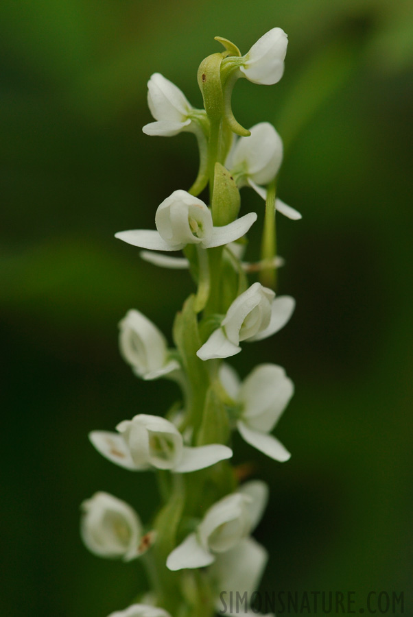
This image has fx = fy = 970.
- Camera-wise, point (x=200, y=528) or point (x=25, y=247), which is closer?
= point (x=200, y=528)
- Distance of the white orchid flower seen at (x=184, y=261) from the lens (centimeters)?
= 8.7
- Where along the depth axis is point (x=180, y=524), counting from the camera (centimeters)?
= 8.4
- Estimate the distance between the camera and point (x=346, y=66). I need it in centimeters.
= 11.0
- How far from point (x=25, y=247) is the white orchid flower seen at (x=184, y=261) (centimeters)?
= 3.0
